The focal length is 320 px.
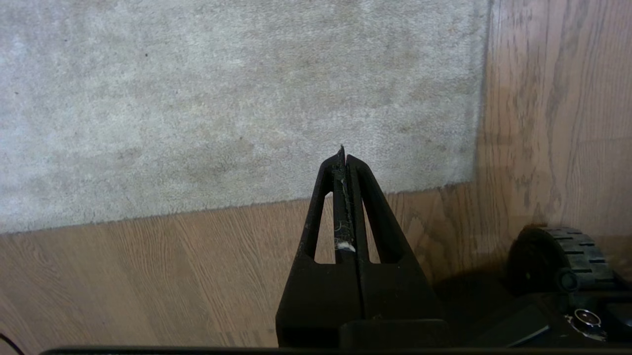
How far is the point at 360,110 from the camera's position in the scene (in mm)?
440

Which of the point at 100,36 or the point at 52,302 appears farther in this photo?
the point at 52,302

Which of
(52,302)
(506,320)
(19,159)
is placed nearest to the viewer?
(506,320)

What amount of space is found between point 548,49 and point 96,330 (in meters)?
0.96

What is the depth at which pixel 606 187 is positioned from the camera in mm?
487

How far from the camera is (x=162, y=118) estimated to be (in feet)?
1.49

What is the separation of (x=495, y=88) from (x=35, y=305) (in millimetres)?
949

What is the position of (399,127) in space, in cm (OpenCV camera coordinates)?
(11.7, -8.0, 44.5)

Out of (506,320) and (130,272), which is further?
(130,272)

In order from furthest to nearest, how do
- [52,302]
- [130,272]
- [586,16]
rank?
[52,302]
[130,272]
[586,16]

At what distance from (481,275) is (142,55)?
0.64 meters

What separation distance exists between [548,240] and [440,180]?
171 millimetres

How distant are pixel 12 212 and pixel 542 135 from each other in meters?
0.87

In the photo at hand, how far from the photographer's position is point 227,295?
60.7 centimetres

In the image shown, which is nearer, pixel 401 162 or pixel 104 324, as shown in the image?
pixel 401 162

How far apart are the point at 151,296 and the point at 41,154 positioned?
0.32 meters

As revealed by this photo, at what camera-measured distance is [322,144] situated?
463 millimetres

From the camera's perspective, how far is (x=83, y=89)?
17.49 inches

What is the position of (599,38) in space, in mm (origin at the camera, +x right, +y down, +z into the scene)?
(361, -188, 401)

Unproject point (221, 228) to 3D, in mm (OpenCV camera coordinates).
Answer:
(-160, 73, 540)

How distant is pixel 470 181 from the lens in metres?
0.49

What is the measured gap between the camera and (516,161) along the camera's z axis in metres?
0.47

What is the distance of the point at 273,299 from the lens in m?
0.60
